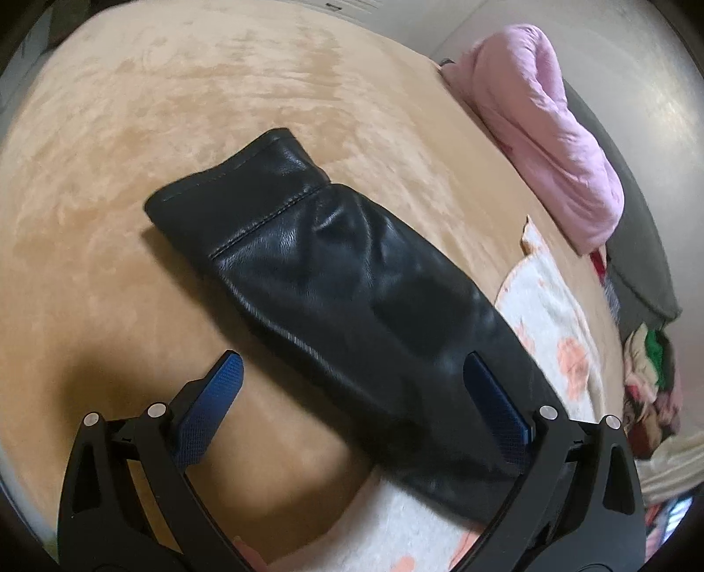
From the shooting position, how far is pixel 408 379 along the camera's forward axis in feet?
0.433

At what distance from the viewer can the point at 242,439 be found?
0.098 meters

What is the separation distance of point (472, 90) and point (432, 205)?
2.430 feet

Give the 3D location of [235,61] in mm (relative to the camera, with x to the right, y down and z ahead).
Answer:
(-128, -243, 205)

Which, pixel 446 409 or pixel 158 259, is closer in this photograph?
pixel 158 259

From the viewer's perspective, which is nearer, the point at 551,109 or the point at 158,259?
the point at 158,259

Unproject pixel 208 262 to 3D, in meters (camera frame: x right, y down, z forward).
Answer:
(-0.059, -0.008, 0.100)

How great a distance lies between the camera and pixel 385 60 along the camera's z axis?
1.514ft

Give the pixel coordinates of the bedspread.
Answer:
(131, 154)

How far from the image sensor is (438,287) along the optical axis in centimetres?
17.0

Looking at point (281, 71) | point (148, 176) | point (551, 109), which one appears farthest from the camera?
point (551, 109)

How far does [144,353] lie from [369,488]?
0.425ft

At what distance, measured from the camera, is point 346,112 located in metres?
0.257

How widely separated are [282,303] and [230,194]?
5.8 centimetres

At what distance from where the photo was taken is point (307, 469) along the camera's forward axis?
10.5cm

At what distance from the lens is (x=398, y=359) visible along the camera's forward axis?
0.442ft

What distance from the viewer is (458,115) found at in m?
0.532

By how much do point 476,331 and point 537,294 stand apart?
0.223 m
